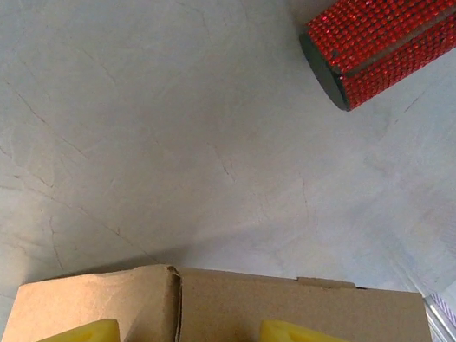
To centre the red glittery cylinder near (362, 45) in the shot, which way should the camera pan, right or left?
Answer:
Right
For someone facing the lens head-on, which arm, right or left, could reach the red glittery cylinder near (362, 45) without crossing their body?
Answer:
Left
